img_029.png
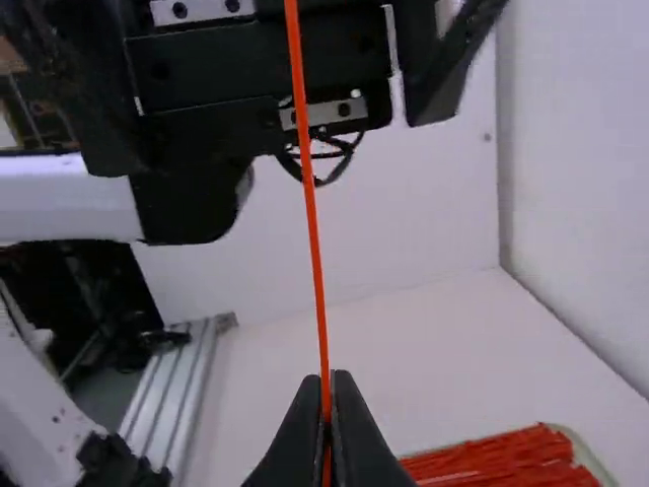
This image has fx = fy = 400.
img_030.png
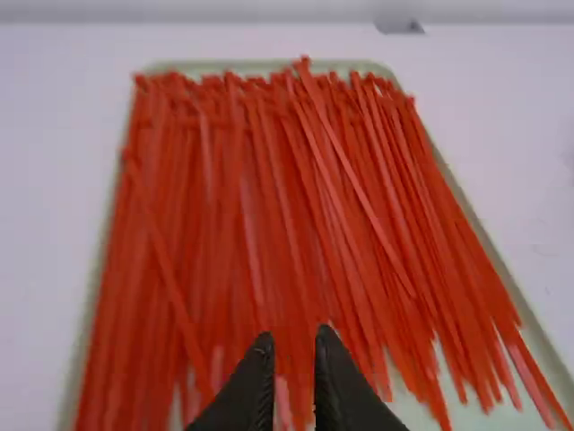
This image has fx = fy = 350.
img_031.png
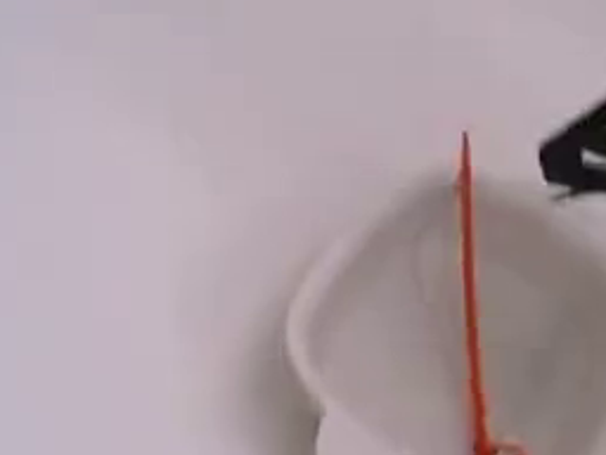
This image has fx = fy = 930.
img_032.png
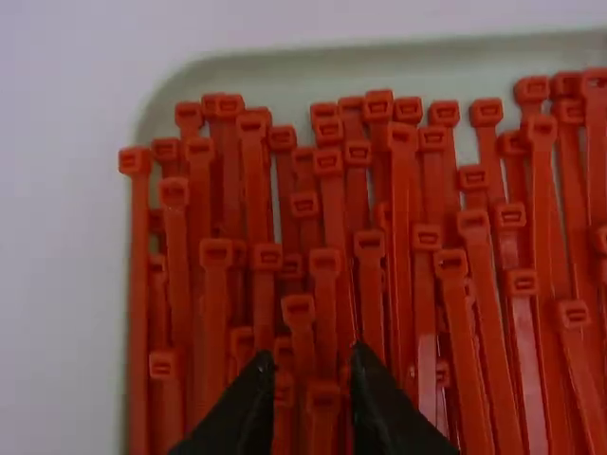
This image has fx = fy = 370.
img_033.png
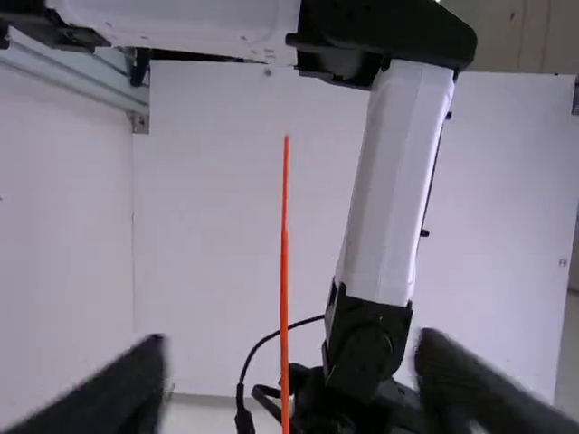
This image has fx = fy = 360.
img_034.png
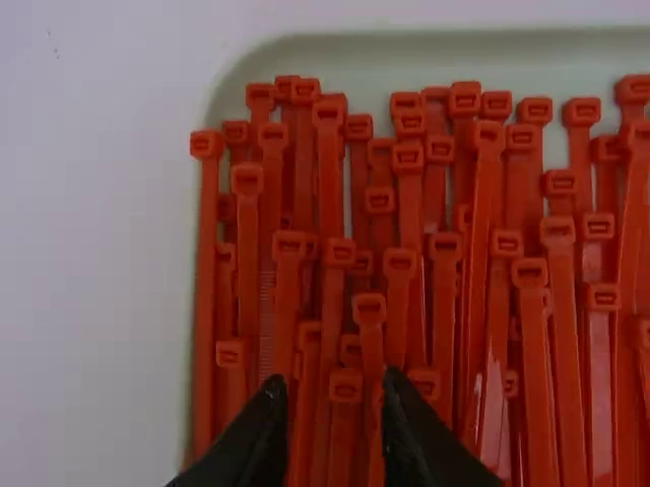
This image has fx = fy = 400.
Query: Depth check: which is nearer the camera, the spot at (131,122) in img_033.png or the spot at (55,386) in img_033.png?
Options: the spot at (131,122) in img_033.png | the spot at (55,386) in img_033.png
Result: the spot at (55,386) in img_033.png
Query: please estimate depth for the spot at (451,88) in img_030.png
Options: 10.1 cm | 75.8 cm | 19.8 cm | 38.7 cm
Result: 38.7 cm
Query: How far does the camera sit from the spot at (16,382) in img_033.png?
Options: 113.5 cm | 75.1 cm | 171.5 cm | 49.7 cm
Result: 49.7 cm
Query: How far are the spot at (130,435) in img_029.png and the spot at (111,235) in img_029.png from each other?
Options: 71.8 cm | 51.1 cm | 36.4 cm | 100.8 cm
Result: 51.1 cm
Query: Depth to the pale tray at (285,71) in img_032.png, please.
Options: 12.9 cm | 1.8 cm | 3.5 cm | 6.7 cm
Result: 12.9 cm
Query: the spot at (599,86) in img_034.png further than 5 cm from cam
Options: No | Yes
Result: Yes
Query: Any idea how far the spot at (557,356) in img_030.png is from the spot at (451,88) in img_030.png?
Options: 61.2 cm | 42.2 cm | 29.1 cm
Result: 29.1 cm
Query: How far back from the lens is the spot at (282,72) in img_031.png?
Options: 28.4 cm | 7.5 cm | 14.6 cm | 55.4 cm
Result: 55.4 cm
